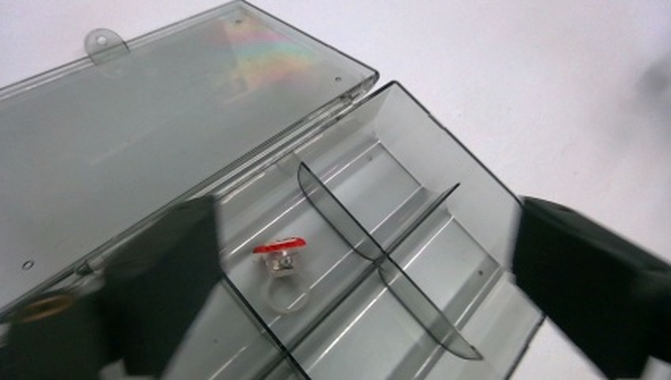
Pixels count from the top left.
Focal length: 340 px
Query: Estimate the camera's range to the box at pixel (443, 230).
Result: 19.6 cm
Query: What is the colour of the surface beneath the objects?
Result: The surface is white.
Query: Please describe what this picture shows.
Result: An open, transparent plastic box with divided compartments rests on a white surface between dark gripper fingers, with a small clear ring with a red top inside it.
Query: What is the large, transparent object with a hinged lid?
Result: A plastic compartment box
